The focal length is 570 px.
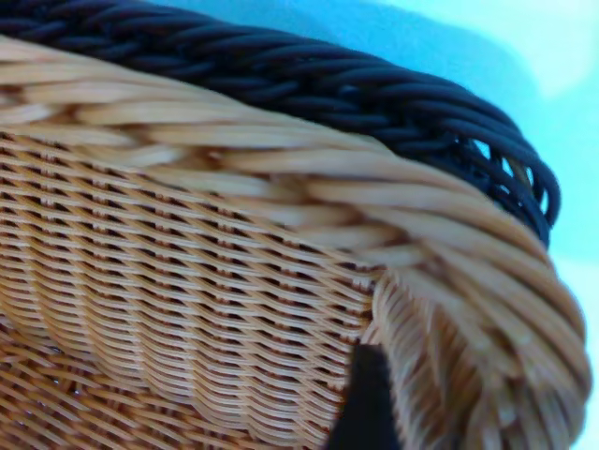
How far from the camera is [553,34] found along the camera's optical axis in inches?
8.21

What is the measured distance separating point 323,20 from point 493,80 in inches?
2.77

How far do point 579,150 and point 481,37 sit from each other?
57mm

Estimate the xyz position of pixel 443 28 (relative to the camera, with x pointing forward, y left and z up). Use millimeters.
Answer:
(218, -56, 77)

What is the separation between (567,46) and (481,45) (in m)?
0.030

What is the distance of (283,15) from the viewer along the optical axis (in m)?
0.232

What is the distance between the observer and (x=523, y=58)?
0.703ft

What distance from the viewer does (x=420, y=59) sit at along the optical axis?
0.736 feet

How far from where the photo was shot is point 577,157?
0.221 m

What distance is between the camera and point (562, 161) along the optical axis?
8.77 inches

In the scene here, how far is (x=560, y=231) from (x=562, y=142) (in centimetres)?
3.6

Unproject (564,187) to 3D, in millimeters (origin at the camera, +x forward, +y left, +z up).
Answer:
(225, -106, 17)

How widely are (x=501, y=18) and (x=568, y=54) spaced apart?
2.8 cm

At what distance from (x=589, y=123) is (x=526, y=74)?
30 mm

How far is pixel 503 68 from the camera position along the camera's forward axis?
217 mm

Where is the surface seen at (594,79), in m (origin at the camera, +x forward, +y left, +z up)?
(0.210, -0.110, 0.055)

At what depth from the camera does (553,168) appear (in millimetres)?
224

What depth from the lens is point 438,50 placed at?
0.726 ft
